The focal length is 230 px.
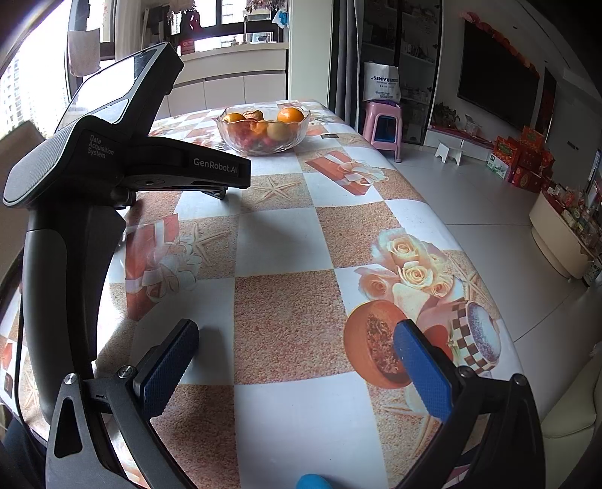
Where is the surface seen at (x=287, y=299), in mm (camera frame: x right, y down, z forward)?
(-4, 24, 131)

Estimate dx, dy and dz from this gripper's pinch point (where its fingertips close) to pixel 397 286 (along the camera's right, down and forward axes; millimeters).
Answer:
(63, -18, 5)

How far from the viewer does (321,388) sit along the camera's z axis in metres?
0.094

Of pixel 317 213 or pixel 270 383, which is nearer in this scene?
pixel 270 383

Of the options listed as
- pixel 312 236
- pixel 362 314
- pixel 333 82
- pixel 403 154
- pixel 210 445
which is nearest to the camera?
pixel 210 445

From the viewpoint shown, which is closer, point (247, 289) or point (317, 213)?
point (247, 289)

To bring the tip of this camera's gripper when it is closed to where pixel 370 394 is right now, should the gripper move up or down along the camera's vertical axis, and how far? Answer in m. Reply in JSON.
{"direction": "down", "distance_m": 0.028}

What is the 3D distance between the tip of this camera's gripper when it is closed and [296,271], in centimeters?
3.2

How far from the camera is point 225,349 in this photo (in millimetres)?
108

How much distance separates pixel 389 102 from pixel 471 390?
6.139 ft

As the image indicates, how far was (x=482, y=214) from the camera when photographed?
1.252 meters

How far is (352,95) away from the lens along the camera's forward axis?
4.174 feet

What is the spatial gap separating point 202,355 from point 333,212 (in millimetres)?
143

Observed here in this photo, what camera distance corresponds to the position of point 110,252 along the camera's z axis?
3.90 inches

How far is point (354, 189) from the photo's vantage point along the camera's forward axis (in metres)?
0.212

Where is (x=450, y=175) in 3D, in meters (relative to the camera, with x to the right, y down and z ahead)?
(1.378, -0.724, 1.626)

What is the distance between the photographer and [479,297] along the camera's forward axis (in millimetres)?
121

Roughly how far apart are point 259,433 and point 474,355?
122 millimetres

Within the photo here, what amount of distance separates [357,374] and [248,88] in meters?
1.740

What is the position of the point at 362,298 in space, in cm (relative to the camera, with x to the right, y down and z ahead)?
(3.9, 2.4, 13.0)

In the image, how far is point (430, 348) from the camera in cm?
7.7

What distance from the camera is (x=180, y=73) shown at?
1.081m

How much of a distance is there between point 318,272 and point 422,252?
80 millimetres

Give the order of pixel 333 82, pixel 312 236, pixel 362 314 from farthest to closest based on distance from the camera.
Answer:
pixel 333 82, pixel 312 236, pixel 362 314

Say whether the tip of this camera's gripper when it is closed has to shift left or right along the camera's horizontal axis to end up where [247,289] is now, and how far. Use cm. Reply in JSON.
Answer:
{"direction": "left", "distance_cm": 2.9}

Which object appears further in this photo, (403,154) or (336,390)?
(403,154)

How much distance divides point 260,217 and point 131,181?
10.9 cm
